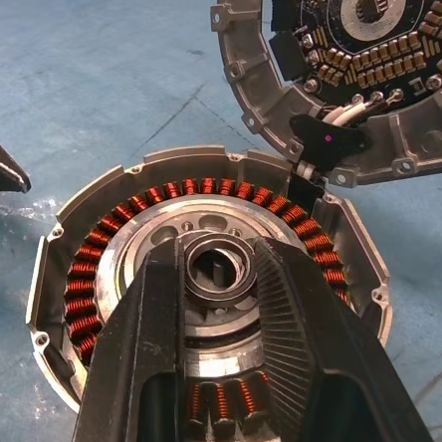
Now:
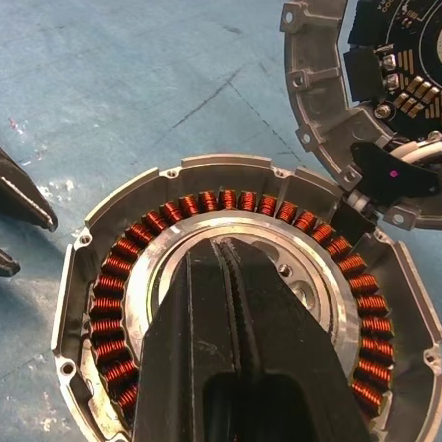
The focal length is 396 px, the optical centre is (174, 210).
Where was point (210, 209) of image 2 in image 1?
[173, 196]
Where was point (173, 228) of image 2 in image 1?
[139, 215]
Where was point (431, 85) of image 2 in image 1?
[344, 53]
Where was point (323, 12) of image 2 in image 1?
[244, 8]
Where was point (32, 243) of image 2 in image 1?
[20, 258]
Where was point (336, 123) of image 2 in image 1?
[274, 103]
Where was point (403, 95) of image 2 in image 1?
[324, 67]
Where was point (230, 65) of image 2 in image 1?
[196, 82]
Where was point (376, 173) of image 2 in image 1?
[314, 141]
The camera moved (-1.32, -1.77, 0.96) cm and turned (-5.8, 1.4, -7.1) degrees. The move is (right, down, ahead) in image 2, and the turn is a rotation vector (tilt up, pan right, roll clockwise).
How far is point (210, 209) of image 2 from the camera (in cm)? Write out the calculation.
In image 1: (173, 196)
Lens distortion: small
With the camera's turn undone = (173, 196) rotated by (5.8, -1.4, 7.1) degrees = (168, 155)
Shift in y = 155 − 209 = -54 px
Pixels from centre = 155 − 210 = -55 px
Depth = (focal length × move down − pixels from centre × move ahead) ÷ shift = (396 × (-1.77) − (-55) × 0.96) ÷ (-54) = (-700.92 − (-52.8)) ÷ (-54) = -648.12 ÷ (-54) = 12.0 cm
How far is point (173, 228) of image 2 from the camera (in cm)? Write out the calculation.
In image 1: (139, 215)
Lens distortion: small
With the camera's turn undone = (139, 215) rotated by (5.8, -1.4, 7.1) degrees = (131, 170)
Shift in y = 170 − 228 = -58 px
Pixels from centre = 170 − 210 = -40 px
Depth = (focal length × move down − pixels from centre × move ahead) ÷ shift = (396 × (-1.77) − (-40) × 0.96) ÷ (-58) = (-700.92 − (-38.4)) ÷ (-58) = -662.52 ÷ (-58) = 11.4 cm
